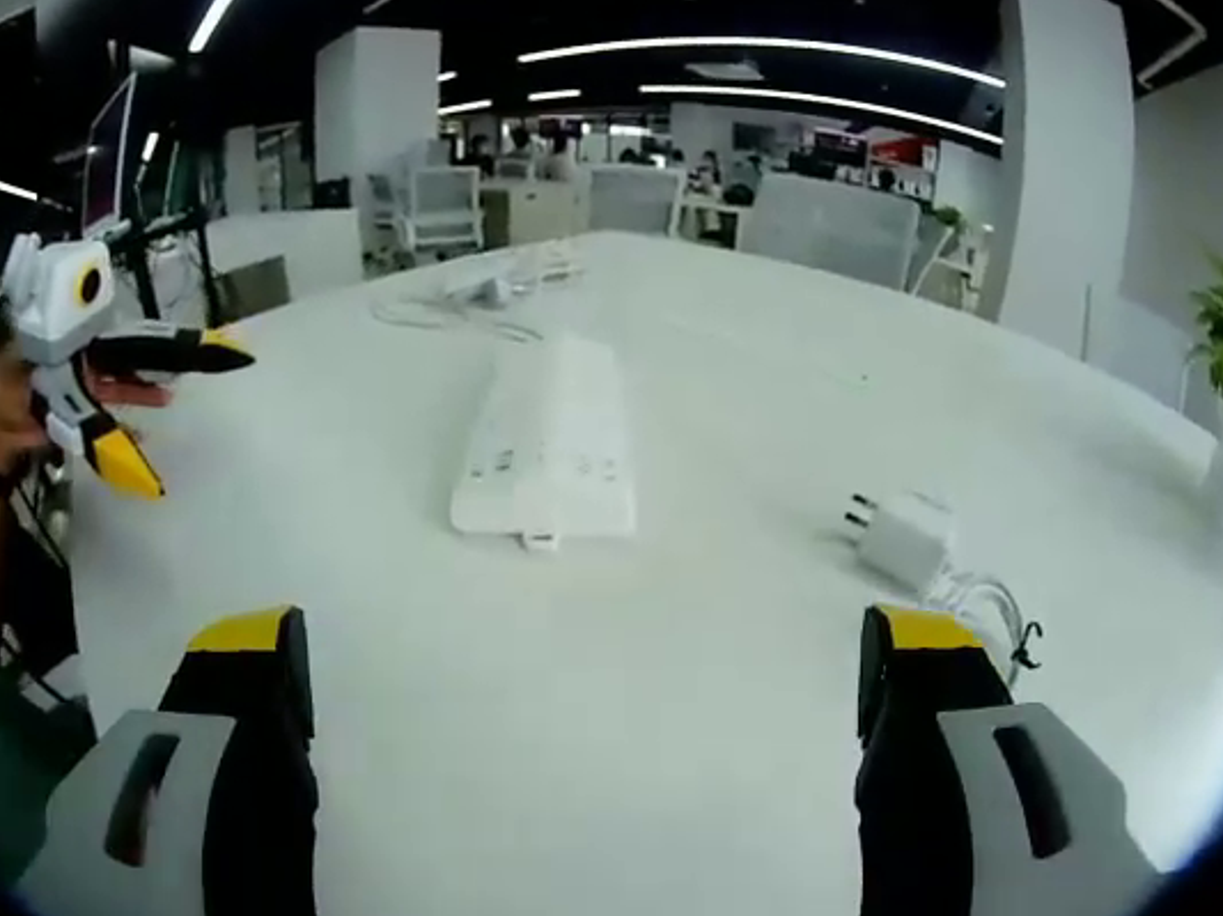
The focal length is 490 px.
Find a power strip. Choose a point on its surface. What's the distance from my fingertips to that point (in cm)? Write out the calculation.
Where the fingertips would meet: pixel (624, 603), depth ≈ 12.8 cm
Power strip: pixel (547, 441), depth ≈ 25.8 cm
Forward = object depth − fingertip depth = 25.8 − 12.8 = 13.0 cm
Right of the fingertips ≈ -3.1 cm
Down from the fingertips ≈ -3.5 cm
Distance = √(forward² + right² + down²) = √(13.0² + (-3.1)² + (-3.5)²) = 13.8 cm
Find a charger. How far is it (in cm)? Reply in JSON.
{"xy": [909, 540], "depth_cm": 19.0}
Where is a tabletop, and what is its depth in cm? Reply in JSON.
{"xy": [772, 685], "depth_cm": 16.1}
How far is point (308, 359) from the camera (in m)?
0.438
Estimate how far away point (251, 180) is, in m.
3.912
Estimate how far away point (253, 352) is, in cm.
45.9
